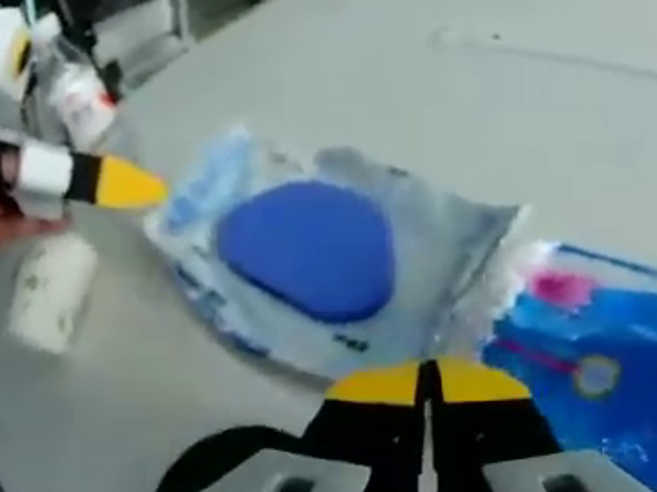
Operator: How far into the scene is the spot at [146, 181], counting from the camera? Report lengths in centimeters.
Robot: 18.6 cm
Operator: I'd like to know which is nearer the camera: the long white power strip at pixel [581, 61] or the white table at pixel [581, 152].
Robot: the white table
Operator: If I'm looking through this camera, how far away is the spot at [333, 376]? Report lengths in centimeters.
Robot: 16.2 cm
Operator: How much distance separates the camera from the spot at [427, 35]? Report lengths in centimeters.
Robot: 34.2 cm
Operator: How far off is the spot at [199, 336] from whoever took this picture? Report lengths in centimeters.
Robot: 20.3 cm
Operator: Quick check: how far is the white table at pixel [581, 152] from the long white power strip at pixel [581, 61]? Report lengths in centimeters.
Robot: 12.7 cm
Operator: Estimate the distance that separates the spot at [146, 181] and the spot at [199, 336]. Report lengths in centimeters.
Robot: 8.6 cm
Operator: Depth estimate for the spot at [325, 361], please. Report lengths in centimeters.
Robot: 16.6 cm
